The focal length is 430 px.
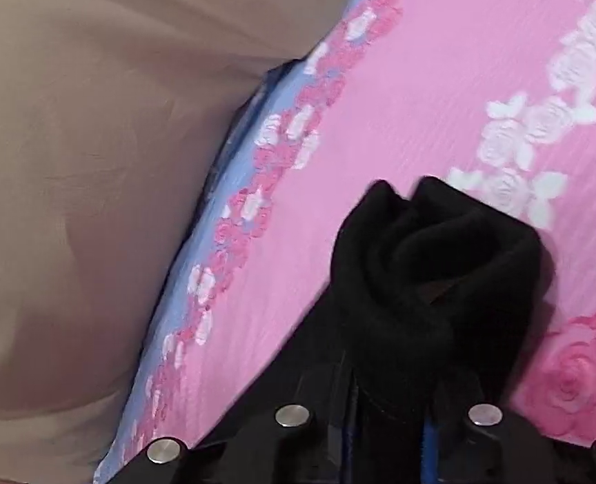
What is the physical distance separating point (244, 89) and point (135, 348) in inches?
14.55

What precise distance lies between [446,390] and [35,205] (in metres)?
0.420

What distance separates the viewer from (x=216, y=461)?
75mm

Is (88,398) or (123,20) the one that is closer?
(123,20)

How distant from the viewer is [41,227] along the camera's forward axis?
1.257 ft

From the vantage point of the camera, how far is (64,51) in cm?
32.1

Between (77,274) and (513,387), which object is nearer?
(513,387)

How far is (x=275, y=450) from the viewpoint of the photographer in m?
0.069

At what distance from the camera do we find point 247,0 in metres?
0.345

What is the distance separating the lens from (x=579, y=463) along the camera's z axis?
59 millimetres

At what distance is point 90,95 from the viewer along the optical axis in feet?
1.153

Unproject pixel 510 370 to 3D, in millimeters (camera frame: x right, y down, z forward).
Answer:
(61, 39, 110)

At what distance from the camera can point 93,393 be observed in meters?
0.564

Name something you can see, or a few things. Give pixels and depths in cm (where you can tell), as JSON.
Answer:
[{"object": "pants", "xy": [434, 273]}, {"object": "large beige cloth", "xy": [34, 87], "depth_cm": 32.5}]

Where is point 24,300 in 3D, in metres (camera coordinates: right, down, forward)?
(-0.316, 0.066, 0.410)

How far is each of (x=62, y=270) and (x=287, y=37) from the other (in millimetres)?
337

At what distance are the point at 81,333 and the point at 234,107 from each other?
328mm

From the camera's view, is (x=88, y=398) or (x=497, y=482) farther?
(x=88, y=398)
